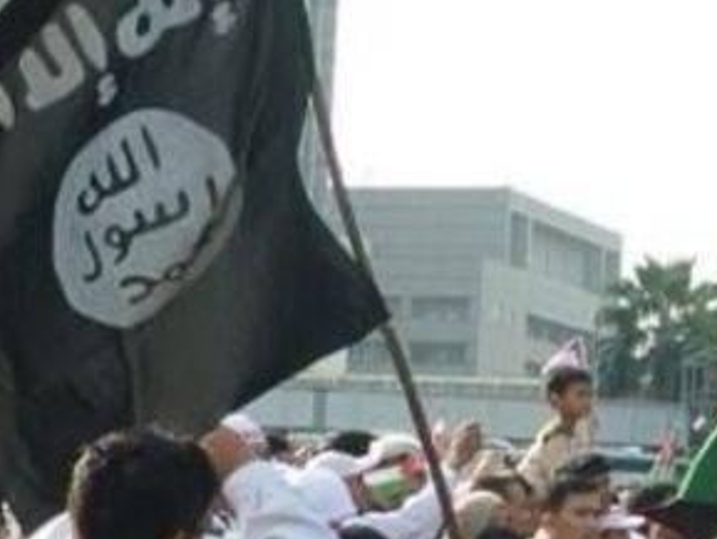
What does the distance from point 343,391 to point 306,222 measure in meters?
57.3

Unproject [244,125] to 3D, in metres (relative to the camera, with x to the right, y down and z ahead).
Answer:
(-0.22, -0.27, 5.84)

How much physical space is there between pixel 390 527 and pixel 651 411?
49608 millimetres

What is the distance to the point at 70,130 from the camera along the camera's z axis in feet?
18.9

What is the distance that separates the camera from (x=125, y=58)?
19.0ft

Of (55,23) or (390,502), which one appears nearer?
(55,23)

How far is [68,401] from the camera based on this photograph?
570 centimetres

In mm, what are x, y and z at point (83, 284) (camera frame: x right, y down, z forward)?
(-510, 28, 5719)

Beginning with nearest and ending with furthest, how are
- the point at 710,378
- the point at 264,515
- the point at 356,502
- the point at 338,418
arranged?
the point at 264,515, the point at 356,502, the point at 710,378, the point at 338,418

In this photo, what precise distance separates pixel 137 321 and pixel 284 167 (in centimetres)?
41

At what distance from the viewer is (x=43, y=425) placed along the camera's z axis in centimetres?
570

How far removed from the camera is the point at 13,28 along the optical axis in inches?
227

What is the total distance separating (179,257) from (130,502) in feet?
5.03

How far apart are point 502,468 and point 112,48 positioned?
18.8ft

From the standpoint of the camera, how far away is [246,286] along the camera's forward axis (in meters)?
5.71

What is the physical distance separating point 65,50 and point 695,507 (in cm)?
467

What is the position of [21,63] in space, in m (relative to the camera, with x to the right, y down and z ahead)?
(-0.63, -0.39, 5.76)

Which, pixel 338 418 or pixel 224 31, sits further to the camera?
pixel 338 418

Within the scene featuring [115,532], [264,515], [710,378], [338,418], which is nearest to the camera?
[115,532]

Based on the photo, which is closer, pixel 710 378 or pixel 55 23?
pixel 55 23

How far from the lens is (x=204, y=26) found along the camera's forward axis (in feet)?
19.1

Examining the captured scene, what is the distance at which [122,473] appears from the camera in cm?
427

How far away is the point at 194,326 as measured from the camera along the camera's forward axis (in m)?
5.70
